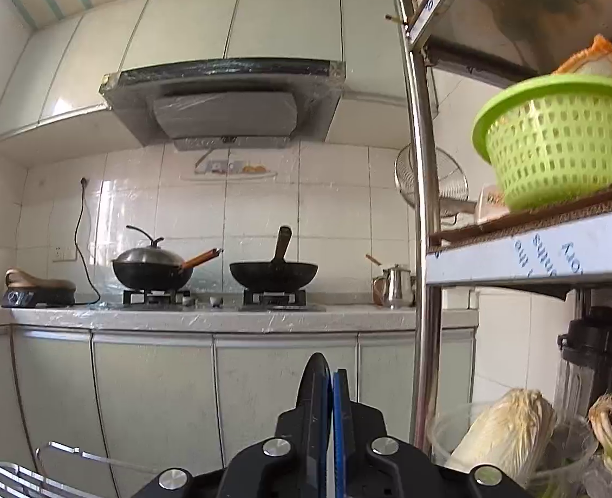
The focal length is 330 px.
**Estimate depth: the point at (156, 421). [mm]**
810 millimetres, roughly.

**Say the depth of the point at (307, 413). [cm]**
Estimated at 9.1 centimetres.

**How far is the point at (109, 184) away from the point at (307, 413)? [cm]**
roughly 174.1 centimetres

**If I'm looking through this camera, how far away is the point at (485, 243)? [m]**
Maybe 0.301 metres.

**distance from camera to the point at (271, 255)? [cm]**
It's roughly 148.1 centimetres from the lens.

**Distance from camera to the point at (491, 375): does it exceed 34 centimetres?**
yes

